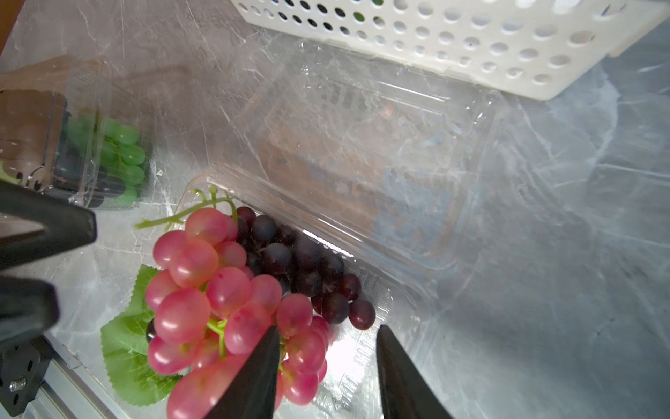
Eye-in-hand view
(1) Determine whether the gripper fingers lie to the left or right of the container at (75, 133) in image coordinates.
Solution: Right.
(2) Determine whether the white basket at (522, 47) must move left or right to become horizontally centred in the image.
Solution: Left.
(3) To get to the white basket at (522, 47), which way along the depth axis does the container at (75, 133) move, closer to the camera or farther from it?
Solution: Closer.
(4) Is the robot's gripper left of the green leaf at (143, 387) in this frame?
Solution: No.
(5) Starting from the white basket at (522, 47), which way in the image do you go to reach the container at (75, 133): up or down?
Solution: Down.
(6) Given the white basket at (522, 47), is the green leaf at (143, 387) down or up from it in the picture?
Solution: Down.
